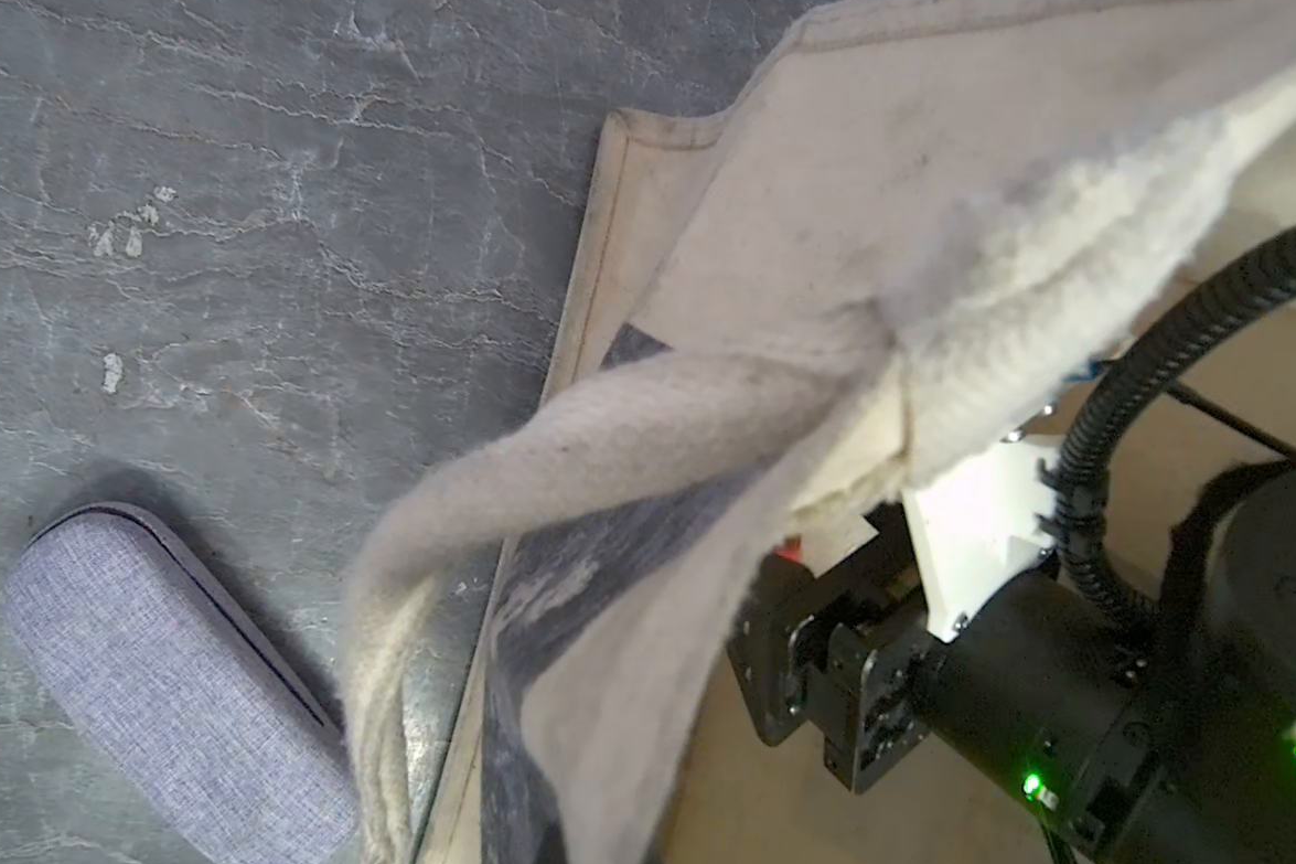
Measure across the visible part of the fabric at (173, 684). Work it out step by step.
True size ≈ 15.7 cm
Edge pixels: (44, 533), (323, 861)
Size in the image = √((323 - 44)² + (861 - 533)²) = 431 px
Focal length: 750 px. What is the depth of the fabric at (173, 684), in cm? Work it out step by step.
Distance = focal length × true size / size in the image = 750 × 15.7 / 431 = 27.3 cm
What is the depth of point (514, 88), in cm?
32.3
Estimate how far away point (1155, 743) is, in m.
0.17
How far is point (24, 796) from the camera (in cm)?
29.4
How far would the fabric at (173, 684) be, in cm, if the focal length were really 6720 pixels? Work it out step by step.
Distance = focal length × true size / size in the image = 6720 × 15.7 / 431 = 244.8 cm
